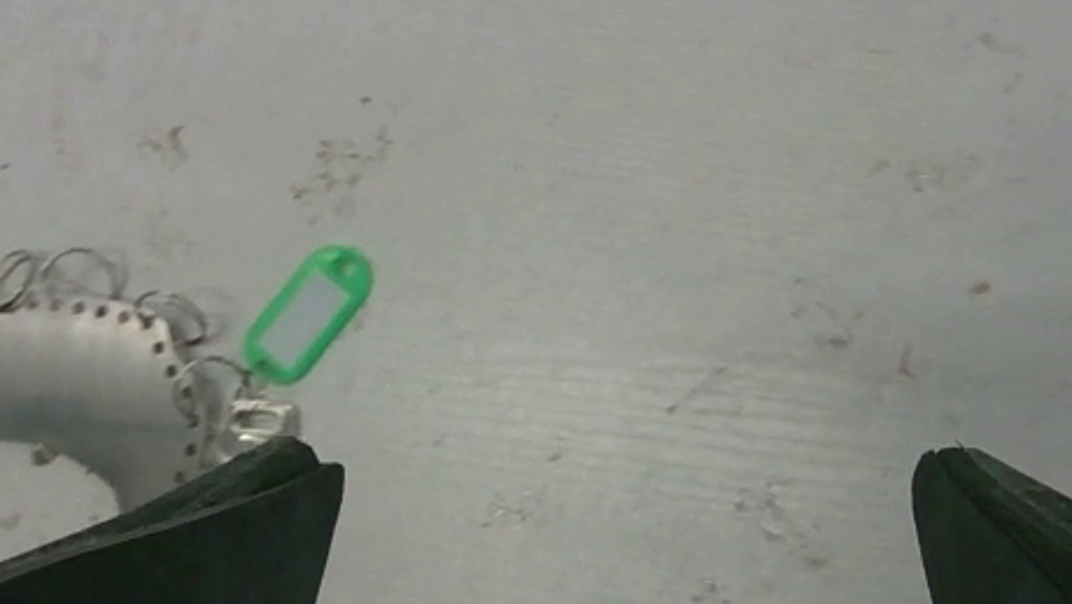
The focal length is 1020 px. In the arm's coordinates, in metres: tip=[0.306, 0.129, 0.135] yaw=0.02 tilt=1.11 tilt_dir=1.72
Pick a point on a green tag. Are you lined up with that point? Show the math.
Green tag: pixel (294, 332)
Spot straight below the gripper: (749, 506)
Offset right in the picture ≈ -0.143 m
Offset up in the picture ≈ 0.055 m
Picture right, in the arm's axes = (cos(yaw), sin(yaw)) = (cos(0.02), sin(0.02)) = (1.000, 0.020)
Picture up, in the arm's axes = (-sin(yaw), cos(yaw)) = (-0.020, 1.000)
Move = offset right × picture right + offset up × picture up = -0.143 × (1.000, 0.020) + 0.055 × (-0.020, 1.000) = (-0.144, 0.052) m
New position = tip + move = (0.306, 0.129) + (-0.144, 0.052) = (0.162, 0.181) m
Distance to move = √((-0.144)² + 0.052²) = 0.153 m
Lined up (within 0.02 m)? 0.153 ≥ 0.02, so no
